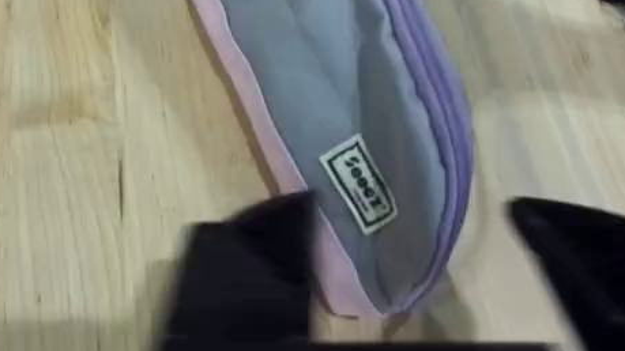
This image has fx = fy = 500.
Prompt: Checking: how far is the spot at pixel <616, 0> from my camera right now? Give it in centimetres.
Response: I'd say 42.0 cm.

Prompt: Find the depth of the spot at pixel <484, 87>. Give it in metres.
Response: Its depth is about 0.333 m.

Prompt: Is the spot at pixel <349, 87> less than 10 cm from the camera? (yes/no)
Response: no

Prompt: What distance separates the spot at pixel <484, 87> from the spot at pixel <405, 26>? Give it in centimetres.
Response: I'd say 16.3 cm.

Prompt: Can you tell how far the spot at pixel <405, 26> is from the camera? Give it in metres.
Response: Roughly 0.191 m.

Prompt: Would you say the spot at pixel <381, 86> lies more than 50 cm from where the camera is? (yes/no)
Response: no

